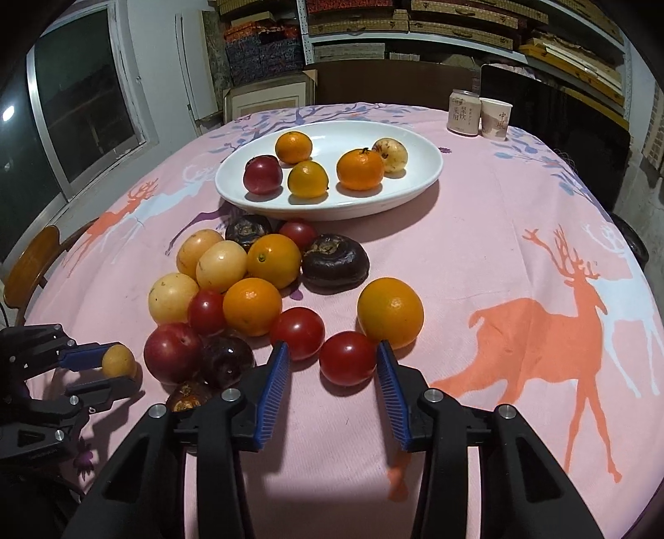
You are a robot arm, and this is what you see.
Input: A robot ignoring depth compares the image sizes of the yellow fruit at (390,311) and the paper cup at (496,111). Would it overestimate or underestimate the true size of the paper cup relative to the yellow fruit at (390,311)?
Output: Underestimate.
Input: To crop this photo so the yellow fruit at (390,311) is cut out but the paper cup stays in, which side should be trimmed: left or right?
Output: Left.
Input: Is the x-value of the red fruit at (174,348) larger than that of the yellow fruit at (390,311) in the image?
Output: No.
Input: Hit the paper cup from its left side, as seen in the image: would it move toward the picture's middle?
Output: No.
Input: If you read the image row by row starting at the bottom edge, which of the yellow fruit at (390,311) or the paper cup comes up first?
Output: The yellow fruit.
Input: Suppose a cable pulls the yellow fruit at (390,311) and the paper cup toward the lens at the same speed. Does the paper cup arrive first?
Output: No.
